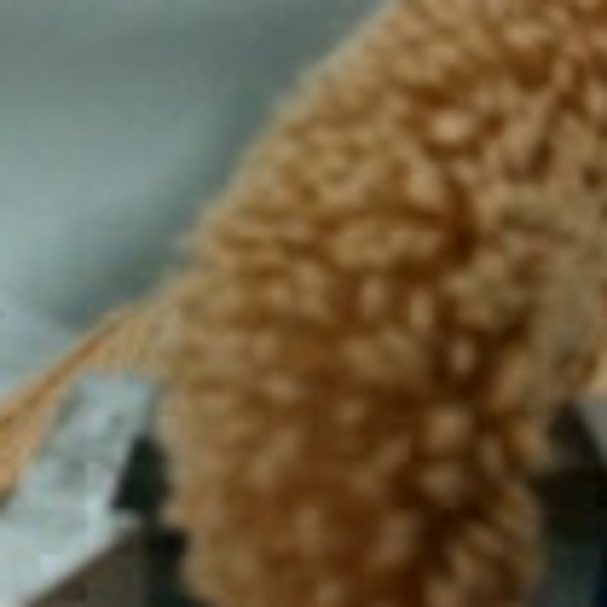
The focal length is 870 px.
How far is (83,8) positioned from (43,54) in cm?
1.1

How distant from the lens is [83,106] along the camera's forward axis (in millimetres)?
167

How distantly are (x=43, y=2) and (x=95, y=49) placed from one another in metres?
0.011

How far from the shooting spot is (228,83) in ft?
0.554

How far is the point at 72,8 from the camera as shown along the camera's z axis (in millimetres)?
159

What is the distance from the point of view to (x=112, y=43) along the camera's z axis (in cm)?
16.3

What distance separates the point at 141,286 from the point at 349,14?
0.068 meters

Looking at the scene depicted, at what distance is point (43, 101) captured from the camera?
16.6 centimetres

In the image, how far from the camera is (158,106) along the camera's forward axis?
169 mm

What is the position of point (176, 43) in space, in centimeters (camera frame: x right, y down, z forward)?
(-2.3, -4.8, 16.4)

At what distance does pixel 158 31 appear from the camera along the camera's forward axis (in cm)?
16.3

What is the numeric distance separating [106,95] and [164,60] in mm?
13

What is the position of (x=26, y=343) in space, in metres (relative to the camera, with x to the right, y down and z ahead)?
(-0.059, 0.009, 0.189)

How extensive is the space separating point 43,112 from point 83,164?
0.039 ft

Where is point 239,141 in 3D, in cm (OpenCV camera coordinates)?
(-1.3, -3.2, 17.5)

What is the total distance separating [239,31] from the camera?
16.4 cm

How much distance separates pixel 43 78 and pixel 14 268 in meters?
0.040

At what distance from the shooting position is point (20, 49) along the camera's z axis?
161mm
